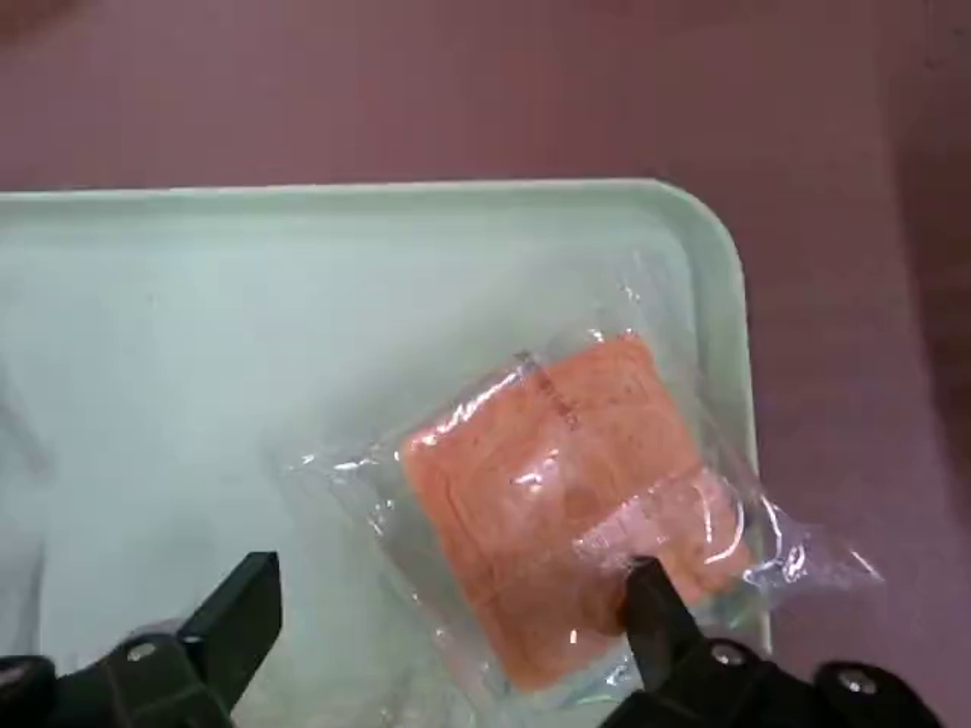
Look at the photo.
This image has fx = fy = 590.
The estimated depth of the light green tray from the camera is 0.202 meters.
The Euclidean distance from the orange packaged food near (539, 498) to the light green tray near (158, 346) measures 0.143 meters.
